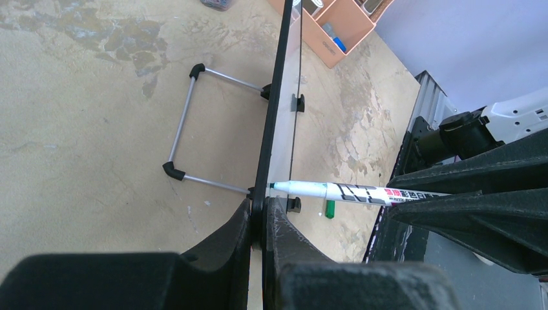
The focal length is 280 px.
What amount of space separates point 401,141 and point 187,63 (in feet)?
1.460

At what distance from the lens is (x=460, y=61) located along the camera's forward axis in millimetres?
700

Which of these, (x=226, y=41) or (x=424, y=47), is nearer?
(x=226, y=41)

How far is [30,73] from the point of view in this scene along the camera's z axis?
0.868ft

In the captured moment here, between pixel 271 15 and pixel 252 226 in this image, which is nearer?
pixel 252 226

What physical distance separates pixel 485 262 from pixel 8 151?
0.773 meters

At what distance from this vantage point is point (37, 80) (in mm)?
266

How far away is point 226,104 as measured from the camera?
1.229ft

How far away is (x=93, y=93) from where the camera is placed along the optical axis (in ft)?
0.947

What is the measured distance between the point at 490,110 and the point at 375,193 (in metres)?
0.434

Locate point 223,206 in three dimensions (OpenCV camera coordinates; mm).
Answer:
(-63, 56, 323)

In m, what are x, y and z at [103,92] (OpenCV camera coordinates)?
(-0.187, -0.071, 0.295)

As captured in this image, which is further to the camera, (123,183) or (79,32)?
(79,32)

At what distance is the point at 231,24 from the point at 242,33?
21 millimetres

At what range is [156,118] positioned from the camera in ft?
1.036

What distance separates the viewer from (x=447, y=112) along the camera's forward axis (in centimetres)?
74.2

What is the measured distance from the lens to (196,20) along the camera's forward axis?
0.398m

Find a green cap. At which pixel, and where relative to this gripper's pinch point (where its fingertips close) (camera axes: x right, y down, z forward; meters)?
[329, 208], offset (0.083, 0.048, 0.255)
